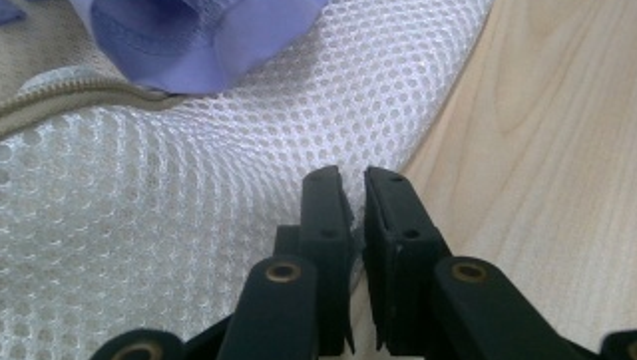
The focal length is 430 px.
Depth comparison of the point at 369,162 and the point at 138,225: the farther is the point at 369,162.
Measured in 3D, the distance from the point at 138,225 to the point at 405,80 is 88 mm.
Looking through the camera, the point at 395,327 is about 76 mm away.
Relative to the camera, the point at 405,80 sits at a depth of 133 mm.
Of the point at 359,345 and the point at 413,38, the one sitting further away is the point at 413,38.
